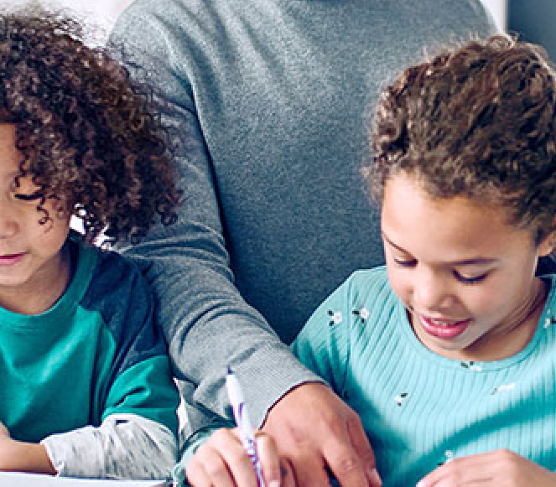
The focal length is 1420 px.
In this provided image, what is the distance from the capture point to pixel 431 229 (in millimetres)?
1238

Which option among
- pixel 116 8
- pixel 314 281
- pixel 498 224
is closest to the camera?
pixel 498 224

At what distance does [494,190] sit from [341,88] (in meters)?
0.40

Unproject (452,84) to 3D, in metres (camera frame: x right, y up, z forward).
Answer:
(0.16, 0.14, 1.29)

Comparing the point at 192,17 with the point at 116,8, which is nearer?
the point at 192,17

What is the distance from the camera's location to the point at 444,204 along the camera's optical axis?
48.9 inches

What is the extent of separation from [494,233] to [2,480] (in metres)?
0.48

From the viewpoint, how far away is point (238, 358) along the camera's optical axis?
4.29 ft

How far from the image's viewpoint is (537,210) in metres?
1.27

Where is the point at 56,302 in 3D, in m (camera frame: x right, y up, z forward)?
(-0.22, -0.06, 1.43)

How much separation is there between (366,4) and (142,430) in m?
0.59

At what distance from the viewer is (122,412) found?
4.49ft

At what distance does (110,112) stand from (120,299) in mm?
191

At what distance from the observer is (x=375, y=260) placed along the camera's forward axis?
1610 mm

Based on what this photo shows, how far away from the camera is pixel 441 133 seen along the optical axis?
126cm

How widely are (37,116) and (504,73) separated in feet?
1.45

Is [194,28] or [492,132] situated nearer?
[492,132]

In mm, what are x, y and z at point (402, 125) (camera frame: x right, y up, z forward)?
(112, 107, 1297)

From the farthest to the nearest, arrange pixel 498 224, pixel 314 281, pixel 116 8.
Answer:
pixel 116 8 > pixel 314 281 > pixel 498 224

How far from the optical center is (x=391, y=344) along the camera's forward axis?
1385 mm

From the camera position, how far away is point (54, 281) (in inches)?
56.9

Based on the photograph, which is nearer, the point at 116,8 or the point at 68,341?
the point at 68,341

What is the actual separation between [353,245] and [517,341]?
30 cm
